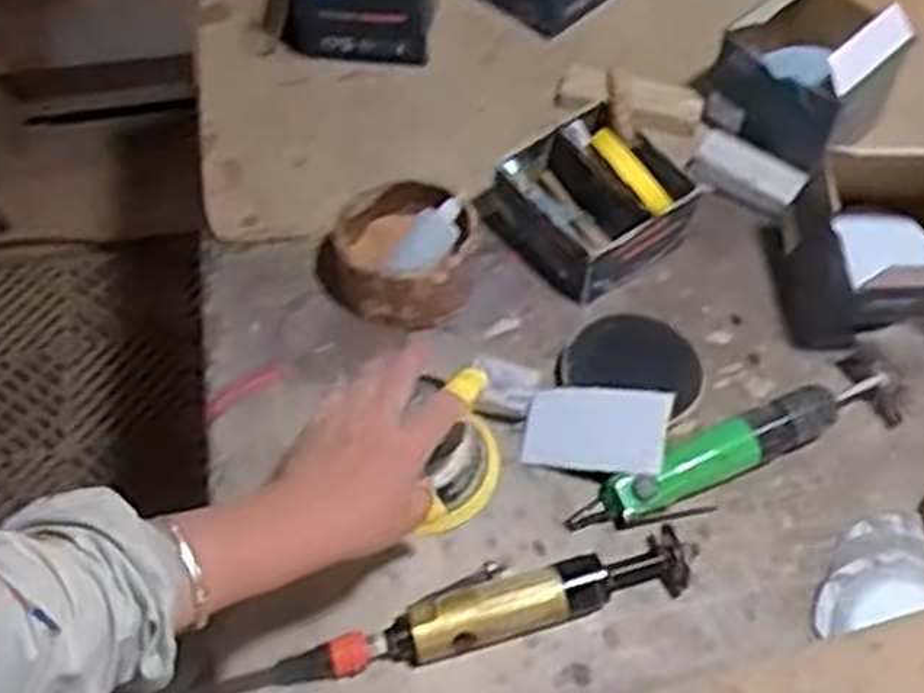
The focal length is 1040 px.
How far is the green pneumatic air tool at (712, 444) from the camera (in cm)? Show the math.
Opposite edges: (615, 527), (884, 371)
True span across the view ≈ 24.4 cm
Span in pixels = √((884 − 615)² + (527 − 371)²) = 311 px
Depth = focal length × true span / span in pixels = 1040 × 24.4 / 311 = 81.6 cm
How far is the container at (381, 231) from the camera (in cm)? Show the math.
Opposite edges: (319, 249), (474, 248)
True span across the view ≈ 13.6 cm
Span in pixels = √((474 − 319)² + (249 − 248)²) = 155 px
Depth = focal length × true span / span in pixels = 1040 × 13.6 / 155 = 91.3 cm
